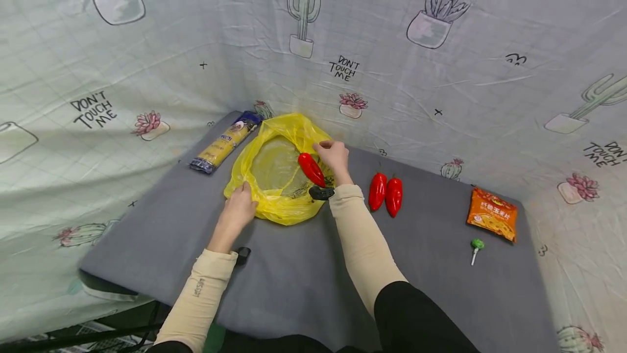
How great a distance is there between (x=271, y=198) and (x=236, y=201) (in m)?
0.12

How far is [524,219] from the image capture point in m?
0.69

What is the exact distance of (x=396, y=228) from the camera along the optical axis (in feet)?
1.98

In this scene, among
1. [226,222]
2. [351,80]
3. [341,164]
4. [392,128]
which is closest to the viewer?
[226,222]

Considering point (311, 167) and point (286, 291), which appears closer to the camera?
point (286, 291)

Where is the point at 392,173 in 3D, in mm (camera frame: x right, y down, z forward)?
(237, -18, 717)

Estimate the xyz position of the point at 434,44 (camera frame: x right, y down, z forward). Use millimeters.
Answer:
(240, -301, 468)

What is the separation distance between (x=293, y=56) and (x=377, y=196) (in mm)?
458

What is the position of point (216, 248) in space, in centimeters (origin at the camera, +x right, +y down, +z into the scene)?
(-17.7, 13.8, 40.8)

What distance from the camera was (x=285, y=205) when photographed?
0.57 meters

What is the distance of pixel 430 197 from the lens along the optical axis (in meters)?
0.69

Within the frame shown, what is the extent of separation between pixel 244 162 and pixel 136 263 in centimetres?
33.7

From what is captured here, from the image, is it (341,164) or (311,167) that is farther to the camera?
(311,167)

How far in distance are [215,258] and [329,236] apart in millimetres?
264

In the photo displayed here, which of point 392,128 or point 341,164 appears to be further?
point 392,128

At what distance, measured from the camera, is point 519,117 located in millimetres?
531

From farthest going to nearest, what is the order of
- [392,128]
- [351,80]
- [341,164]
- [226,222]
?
[392,128] > [351,80] > [341,164] > [226,222]

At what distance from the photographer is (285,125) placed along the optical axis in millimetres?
717

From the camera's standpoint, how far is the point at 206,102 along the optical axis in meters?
0.64

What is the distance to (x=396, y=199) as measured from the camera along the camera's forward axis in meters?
0.63

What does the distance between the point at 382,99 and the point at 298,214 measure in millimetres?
395

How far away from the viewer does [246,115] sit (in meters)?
0.72

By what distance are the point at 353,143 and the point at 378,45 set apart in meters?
0.32
